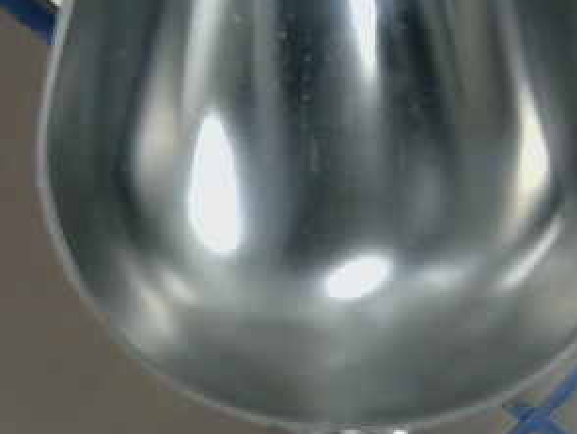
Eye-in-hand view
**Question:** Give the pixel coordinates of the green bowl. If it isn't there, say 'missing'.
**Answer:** missing

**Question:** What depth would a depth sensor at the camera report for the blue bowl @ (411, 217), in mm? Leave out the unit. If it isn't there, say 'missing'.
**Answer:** missing

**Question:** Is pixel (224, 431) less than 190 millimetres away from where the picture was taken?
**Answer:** nope

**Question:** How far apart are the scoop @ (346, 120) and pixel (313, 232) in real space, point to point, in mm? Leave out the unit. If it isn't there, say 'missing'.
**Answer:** 15

